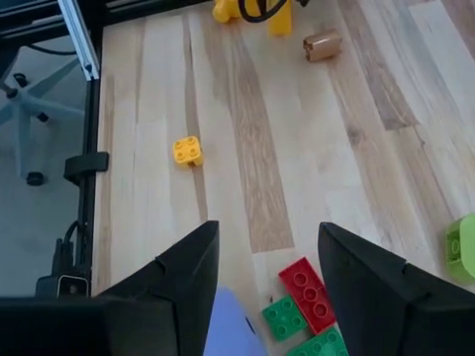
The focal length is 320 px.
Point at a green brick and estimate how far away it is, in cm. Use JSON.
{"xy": [282, 314], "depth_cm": 30.1}
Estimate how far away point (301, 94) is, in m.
0.416
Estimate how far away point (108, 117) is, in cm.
45.0
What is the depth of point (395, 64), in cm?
41.2
